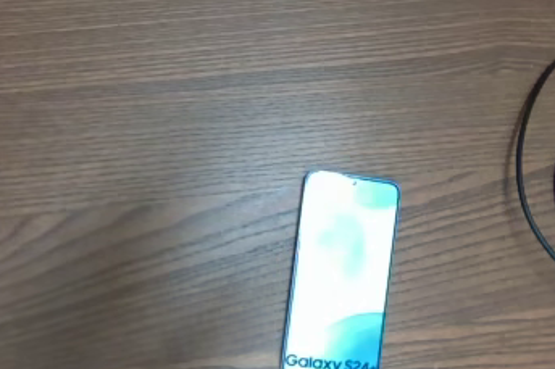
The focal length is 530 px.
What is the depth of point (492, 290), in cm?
42.7
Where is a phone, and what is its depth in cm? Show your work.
Location: (349, 203)
Edges: (294, 273), (387, 284)
Apparent size = √((387 - 294)² + (284 - 273)²) = 94 px
Real size ≈ 7.3 cm
Distance from the camera = focal length × real size / apparent size = 530 × 7.3 / 94 = 41.2 cm
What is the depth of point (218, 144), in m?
0.398
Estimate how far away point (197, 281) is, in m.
0.392
